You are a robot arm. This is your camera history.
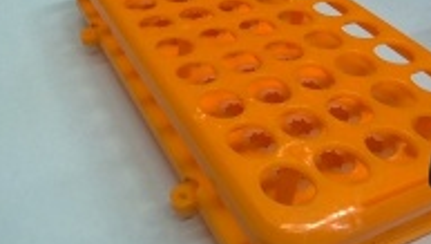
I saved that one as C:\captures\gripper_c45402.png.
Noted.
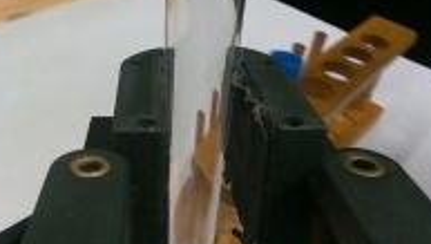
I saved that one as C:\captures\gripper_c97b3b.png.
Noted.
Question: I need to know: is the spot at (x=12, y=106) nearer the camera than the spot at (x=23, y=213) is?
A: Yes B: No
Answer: B

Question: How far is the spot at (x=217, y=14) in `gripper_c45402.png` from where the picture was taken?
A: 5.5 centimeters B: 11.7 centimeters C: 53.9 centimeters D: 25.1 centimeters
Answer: D

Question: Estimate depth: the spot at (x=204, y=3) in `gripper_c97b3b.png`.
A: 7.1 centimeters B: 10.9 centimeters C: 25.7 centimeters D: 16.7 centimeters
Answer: A

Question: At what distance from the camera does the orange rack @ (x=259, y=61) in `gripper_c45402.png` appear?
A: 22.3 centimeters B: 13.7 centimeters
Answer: A

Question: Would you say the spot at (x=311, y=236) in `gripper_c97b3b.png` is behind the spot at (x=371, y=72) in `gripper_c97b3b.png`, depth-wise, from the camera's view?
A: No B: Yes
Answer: A

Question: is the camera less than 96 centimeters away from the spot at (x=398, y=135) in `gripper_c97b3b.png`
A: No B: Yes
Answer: B

